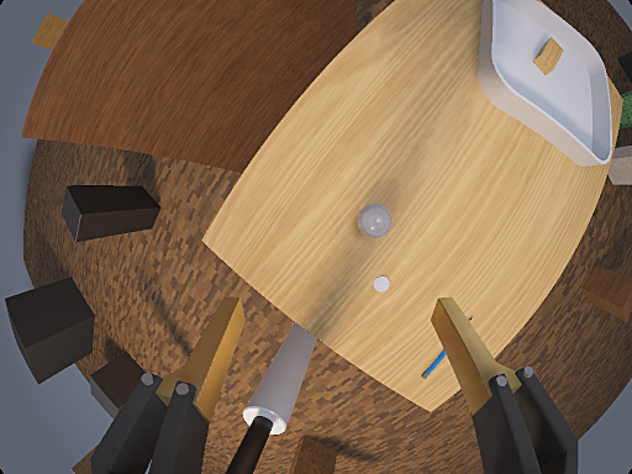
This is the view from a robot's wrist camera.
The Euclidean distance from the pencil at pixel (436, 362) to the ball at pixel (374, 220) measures 246 millimetres.
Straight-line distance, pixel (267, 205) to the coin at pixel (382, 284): 189 millimetres.
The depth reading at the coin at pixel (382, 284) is 314 millimetres.
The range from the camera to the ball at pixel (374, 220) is 265 millimetres.
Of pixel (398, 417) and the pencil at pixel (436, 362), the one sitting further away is pixel (398, 417).
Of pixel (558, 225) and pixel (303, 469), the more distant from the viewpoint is pixel (303, 469).
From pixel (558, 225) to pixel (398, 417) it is 1640 millimetres.
